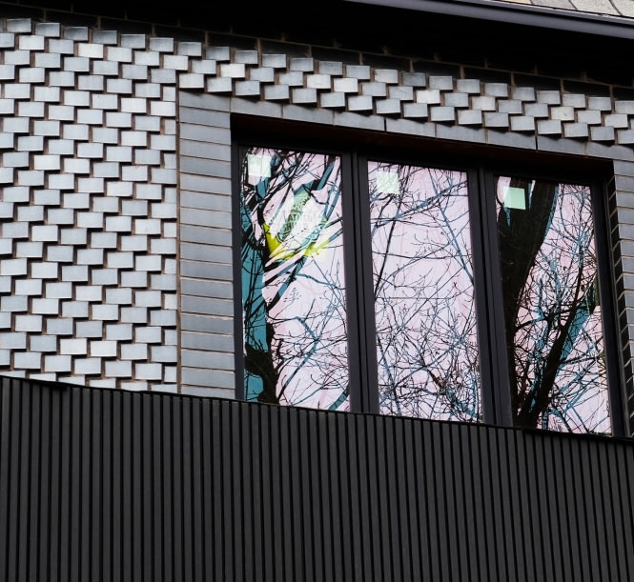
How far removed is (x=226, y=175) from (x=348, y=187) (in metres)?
0.82

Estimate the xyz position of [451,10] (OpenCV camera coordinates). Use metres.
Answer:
(0.84, -1.76, 11.20)

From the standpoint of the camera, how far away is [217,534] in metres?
8.35

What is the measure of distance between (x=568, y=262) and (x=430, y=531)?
9.56ft

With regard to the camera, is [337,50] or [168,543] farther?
[337,50]

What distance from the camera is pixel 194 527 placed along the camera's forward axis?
27.3 feet

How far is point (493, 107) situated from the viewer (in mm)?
11331

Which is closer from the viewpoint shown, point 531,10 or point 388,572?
point 388,572

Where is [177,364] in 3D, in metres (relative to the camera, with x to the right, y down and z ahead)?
(-0.77, 0.41, 9.89)

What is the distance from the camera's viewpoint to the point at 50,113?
10516 mm

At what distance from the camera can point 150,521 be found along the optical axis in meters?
8.22

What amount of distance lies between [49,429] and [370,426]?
165 cm

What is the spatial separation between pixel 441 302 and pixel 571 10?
2312 millimetres

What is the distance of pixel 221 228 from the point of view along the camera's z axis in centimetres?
1038

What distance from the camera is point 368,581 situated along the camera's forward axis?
8.52m

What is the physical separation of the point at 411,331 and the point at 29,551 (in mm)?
3388

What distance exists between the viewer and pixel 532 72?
11.6 meters

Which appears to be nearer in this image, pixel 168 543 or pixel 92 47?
pixel 168 543

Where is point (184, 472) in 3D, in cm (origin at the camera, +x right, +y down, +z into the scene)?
(-62, 86, 842)

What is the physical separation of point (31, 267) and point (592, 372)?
343 cm

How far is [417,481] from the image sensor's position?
8853 millimetres
